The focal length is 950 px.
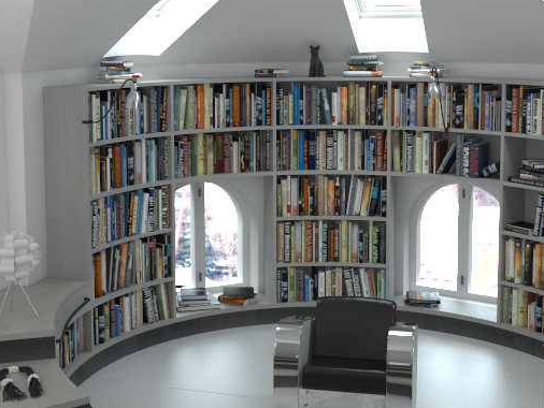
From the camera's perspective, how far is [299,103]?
309 inches

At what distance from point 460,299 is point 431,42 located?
7.19ft

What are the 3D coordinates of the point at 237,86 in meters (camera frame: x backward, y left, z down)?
(-7.64, 0.28, -0.95)

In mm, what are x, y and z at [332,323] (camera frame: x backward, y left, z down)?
(-6200, -385, 761)

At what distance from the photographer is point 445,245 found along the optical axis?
30351 mm

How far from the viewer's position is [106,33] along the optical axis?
6593mm

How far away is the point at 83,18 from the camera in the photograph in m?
5.95

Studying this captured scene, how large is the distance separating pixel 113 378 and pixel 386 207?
2.63 metres

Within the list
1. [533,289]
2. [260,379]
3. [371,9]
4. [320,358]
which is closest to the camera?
[320,358]

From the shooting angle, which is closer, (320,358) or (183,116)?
(320,358)

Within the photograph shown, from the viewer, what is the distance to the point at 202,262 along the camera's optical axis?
449 inches

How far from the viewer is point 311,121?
7.84 metres

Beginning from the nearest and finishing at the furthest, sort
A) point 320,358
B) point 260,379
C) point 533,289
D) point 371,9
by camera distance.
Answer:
point 320,358
point 260,379
point 533,289
point 371,9

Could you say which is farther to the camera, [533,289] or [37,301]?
[533,289]

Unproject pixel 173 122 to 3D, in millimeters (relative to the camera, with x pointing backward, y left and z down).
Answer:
(-7344, 763, -630)

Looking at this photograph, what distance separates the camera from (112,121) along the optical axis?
271 inches

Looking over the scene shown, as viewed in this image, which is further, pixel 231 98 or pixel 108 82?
pixel 231 98

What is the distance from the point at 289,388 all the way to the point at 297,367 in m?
0.14

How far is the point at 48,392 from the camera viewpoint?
16.9 feet

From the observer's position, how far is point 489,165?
24.5 ft

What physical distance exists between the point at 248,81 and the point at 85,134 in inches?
64.1

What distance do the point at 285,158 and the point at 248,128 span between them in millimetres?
431

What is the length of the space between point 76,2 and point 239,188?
9.61 feet
